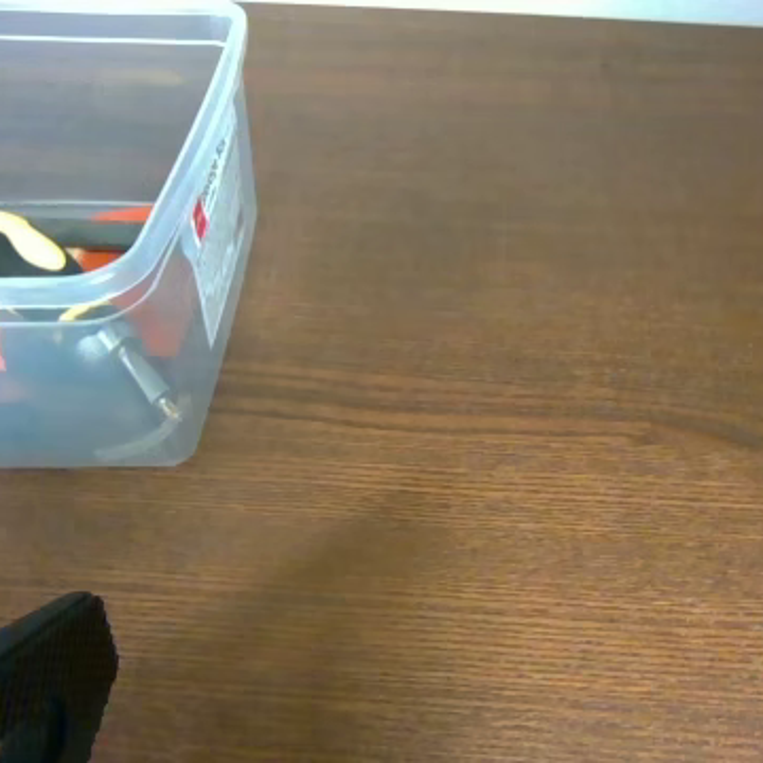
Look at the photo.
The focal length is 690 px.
### The gripper must shift which way to line up with the container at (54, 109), left or right? Tell me briefly.
Left, judging by the image.

### I want to know how far the container is from the camera. No need to be exact. Tell me briefly.
311 mm, roughly.

